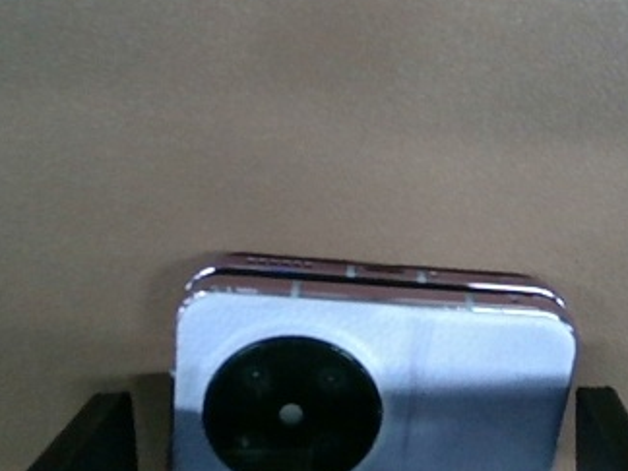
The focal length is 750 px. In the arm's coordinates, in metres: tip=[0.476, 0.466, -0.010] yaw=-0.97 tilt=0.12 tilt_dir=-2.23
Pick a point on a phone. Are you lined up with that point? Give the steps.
Phone: at (369, 411)
Going straight down, the gripper lands at: (356, 402)
Offset right in the image ≈ 0.004 m
Offset up in the image ≈ 0.016 m
Image right, in the arm's axes = (cos(yaw), sin(yaw)) = (cos(-0.97), sin(-0.97)) = (0.565, -0.825)
Image up, in the arm's axes = (-sin(yaw), cos(yaw)) = (0.825, 0.565)
Move = offset right * image right + offset up * image up = 0.004 * (0.565, -0.825) + 0.016 * (0.825, 0.565) = (0.015, 0.006) m
Goal = tip + move = (0.476, 0.466) + (0.015, 0.006) = (0.491, 0.472) m
Distance to move = sqrt(0.015^2 + 0.006^2) = 0.016 m
Lined up (within 0.02 m)? 0.016 < 0.02, so yes
